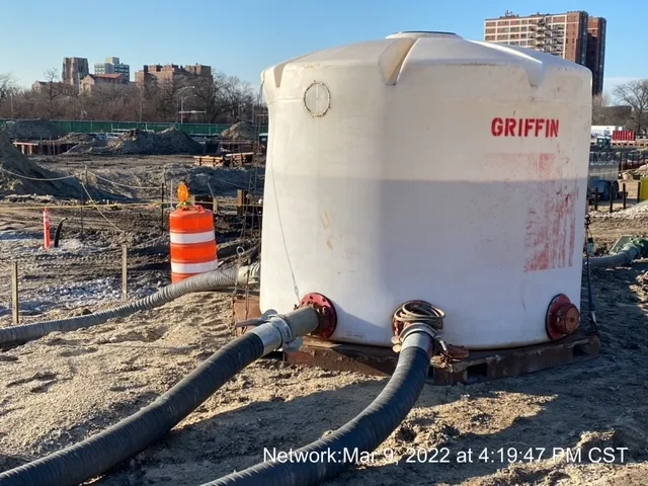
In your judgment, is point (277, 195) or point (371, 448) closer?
point (371, 448)

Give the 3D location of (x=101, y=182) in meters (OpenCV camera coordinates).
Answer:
(-9.05, -2.45, 31.38)

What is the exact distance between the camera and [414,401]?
490cm

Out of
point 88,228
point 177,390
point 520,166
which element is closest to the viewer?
point 177,390

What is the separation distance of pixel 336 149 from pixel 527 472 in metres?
2.83

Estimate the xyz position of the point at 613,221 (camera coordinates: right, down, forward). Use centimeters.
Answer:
(815, -61, 2173)

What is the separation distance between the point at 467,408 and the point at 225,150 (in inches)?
2001

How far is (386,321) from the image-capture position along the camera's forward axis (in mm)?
6090

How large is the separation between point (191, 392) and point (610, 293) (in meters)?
6.45

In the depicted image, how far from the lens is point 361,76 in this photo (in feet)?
19.4

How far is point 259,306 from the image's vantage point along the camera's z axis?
736cm

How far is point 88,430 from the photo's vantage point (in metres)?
5.05

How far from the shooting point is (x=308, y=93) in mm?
6156

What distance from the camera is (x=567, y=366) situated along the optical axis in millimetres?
6523

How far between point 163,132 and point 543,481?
56.5 metres

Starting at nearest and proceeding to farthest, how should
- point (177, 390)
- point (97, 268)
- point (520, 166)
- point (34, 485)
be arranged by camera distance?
point (34, 485), point (177, 390), point (520, 166), point (97, 268)

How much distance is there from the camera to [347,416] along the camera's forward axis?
17.3 feet

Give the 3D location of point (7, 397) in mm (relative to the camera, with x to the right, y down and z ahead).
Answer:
(-2334, 1139, 5684)

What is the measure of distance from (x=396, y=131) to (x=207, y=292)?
4.20 meters

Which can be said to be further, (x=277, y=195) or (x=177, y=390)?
(x=277, y=195)

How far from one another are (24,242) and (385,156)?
1271 centimetres

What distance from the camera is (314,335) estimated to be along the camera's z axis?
639cm

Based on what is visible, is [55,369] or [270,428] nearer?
[270,428]
